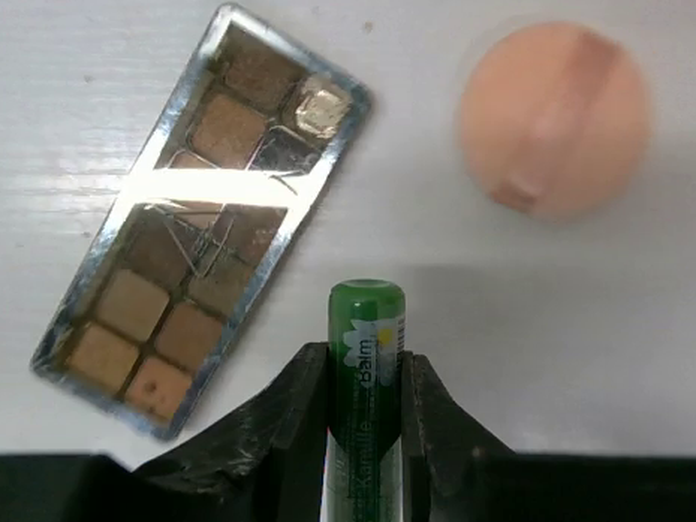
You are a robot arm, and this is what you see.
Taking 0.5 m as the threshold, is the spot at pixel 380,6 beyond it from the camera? No
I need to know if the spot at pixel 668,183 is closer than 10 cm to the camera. No
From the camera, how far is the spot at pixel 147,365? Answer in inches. Somewhere near 8.0 in.
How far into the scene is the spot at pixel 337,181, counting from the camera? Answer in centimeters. That's 20.3 cm.
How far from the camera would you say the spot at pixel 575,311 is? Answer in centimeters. Roughly 20.4 cm from the viewpoint.
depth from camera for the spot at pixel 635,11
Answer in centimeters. The camera is 19.5 cm from the spot at pixel 635,11.
